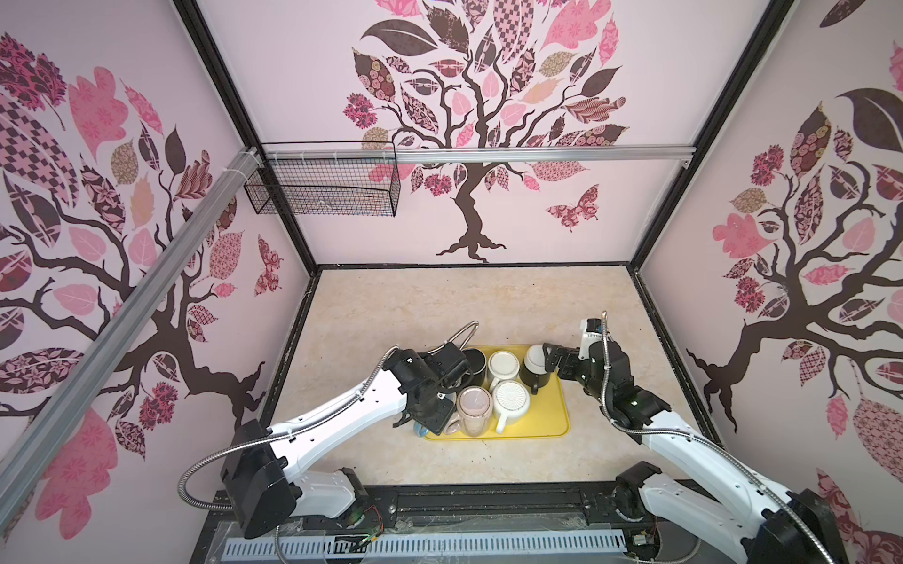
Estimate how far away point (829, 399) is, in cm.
63.2
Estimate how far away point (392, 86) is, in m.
0.82
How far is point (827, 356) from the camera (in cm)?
63.5
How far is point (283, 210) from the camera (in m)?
1.04
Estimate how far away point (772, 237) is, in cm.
73.5
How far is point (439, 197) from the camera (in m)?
1.07
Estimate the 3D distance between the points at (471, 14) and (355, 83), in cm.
30.3
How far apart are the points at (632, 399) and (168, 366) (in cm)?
87.3
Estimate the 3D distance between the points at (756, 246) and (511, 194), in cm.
63.3
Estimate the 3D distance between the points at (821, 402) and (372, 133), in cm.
114.7
